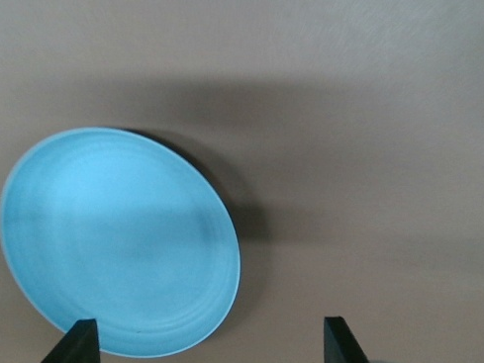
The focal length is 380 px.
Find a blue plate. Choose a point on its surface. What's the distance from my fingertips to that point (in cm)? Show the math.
Where the fingertips would meet: pixel (212, 322), depth ~ 16.4 cm
Blue plate: pixel (118, 235), depth ~ 32.1 cm
Forward = object depth - fingertip depth = 32.1 - 16.4 = 15.7 cm
Right of the fingertips ~ -9.0 cm
Down from the fingertips ~ -1.6 cm
Straight-line distance = sqrt(forward**2 + right**2 + down**2) = sqrt(15.7**2 + (-9.0)**2 + (-1.6)**2) = 18.2 cm
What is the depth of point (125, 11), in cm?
26.5
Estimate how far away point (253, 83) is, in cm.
26.4
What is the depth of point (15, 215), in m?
0.320
